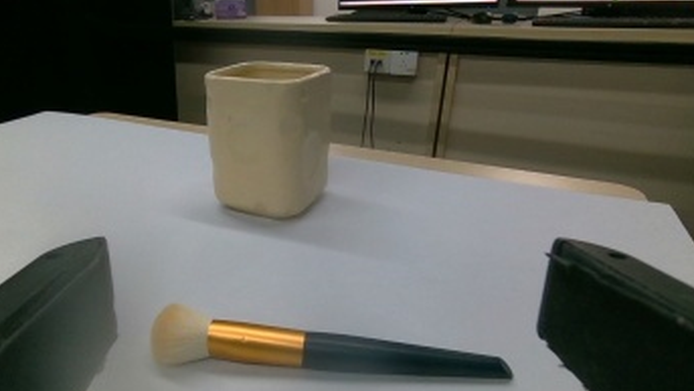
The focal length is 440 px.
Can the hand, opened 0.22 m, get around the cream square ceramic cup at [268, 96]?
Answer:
Yes.
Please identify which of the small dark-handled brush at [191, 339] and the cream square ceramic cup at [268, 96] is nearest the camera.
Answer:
The small dark-handled brush.
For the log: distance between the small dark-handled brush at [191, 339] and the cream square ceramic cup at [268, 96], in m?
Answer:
Roughly 0.174 m.
